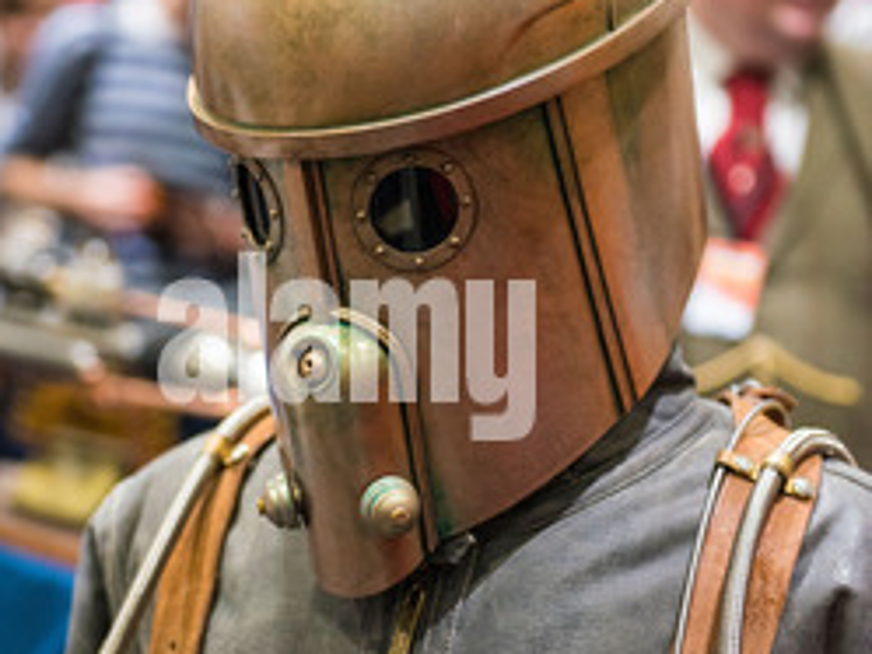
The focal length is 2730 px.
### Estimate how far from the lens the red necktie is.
Seen from the camera, the red necktie lies at a depth of 2.56 metres.

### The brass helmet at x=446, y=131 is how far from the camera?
The brass helmet at x=446, y=131 sits 1.51 metres from the camera.

